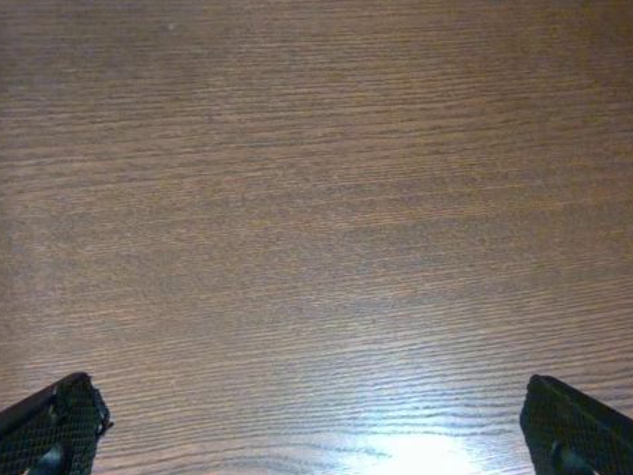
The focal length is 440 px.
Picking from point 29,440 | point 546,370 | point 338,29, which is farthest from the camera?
point 546,370

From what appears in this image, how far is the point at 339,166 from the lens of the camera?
0.826 ft

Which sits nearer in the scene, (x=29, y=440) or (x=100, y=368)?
(x=29, y=440)

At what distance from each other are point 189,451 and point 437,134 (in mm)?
227

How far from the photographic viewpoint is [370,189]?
0.26 meters

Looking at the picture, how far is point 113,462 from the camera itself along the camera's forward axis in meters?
0.23

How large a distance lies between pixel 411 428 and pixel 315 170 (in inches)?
6.28

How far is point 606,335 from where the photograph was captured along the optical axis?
0.28 metres

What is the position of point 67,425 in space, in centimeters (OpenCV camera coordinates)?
(-4.7, 3.6, 8.2)

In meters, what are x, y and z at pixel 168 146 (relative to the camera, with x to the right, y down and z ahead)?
(-0.080, -0.049, 0.236)

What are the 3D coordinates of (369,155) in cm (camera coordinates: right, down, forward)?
(3.0, -4.7, 25.5)

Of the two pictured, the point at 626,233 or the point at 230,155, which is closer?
the point at 230,155

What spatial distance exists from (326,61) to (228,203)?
0.10m

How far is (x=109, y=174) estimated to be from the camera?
0.756ft

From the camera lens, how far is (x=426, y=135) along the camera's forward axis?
261 mm

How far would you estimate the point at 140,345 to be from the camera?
0.23 m

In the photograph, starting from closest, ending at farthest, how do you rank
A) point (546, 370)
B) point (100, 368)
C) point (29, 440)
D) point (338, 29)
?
1. point (29, 440)
2. point (100, 368)
3. point (338, 29)
4. point (546, 370)

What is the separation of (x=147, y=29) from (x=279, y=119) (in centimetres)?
8.5

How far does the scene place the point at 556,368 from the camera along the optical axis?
0.902 ft

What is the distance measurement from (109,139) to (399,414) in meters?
0.22

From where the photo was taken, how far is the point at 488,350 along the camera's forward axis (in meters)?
0.27

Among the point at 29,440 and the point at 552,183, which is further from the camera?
the point at 552,183

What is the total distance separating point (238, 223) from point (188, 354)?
7.6 centimetres
